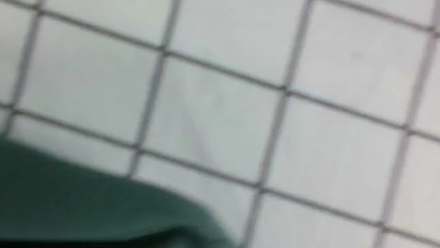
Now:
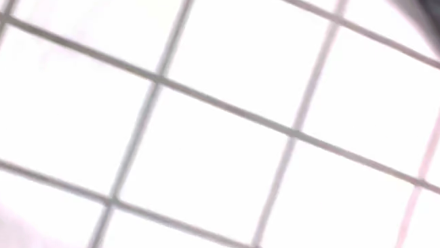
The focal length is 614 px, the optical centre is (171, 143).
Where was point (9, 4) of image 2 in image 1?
out of view
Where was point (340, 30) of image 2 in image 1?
out of view
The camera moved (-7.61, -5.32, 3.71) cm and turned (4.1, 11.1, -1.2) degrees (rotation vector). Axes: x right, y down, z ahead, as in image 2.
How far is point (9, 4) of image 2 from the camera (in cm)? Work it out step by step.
Same point in image 1: out of view, so can't triangulate
Depth by eye ≈ 19.3 cm
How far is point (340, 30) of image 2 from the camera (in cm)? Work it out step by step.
Same point in image 1: out of view, so can't triangulate
Depth by eye ≈ 22.0 cm
